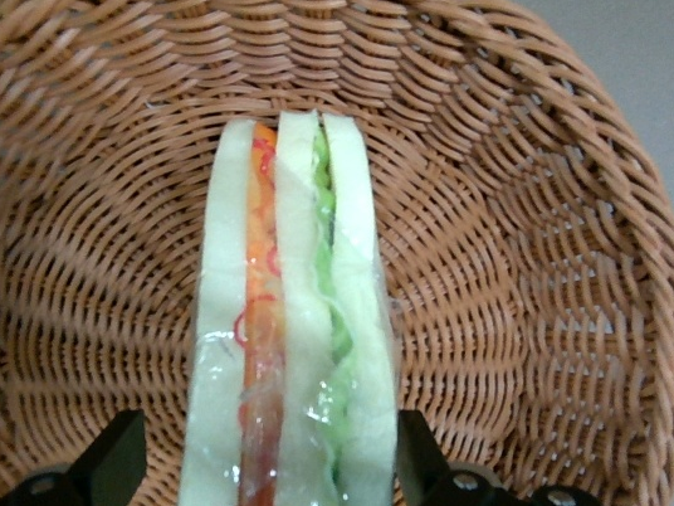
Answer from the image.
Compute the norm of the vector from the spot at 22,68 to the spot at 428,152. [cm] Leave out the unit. 14.2
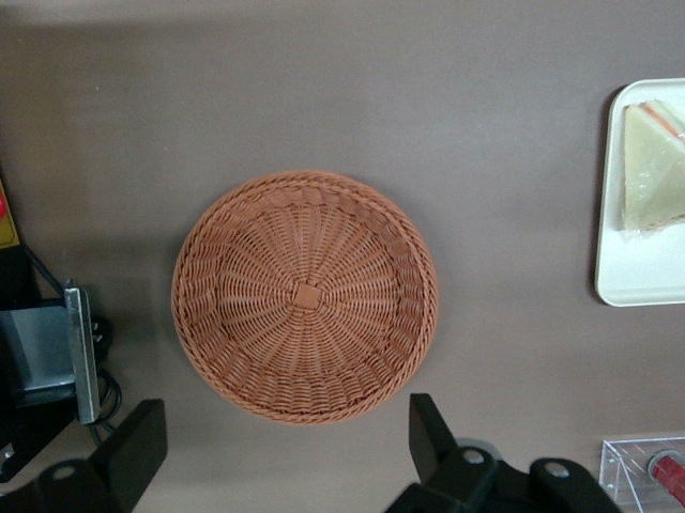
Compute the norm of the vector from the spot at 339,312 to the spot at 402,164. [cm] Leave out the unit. 19.2
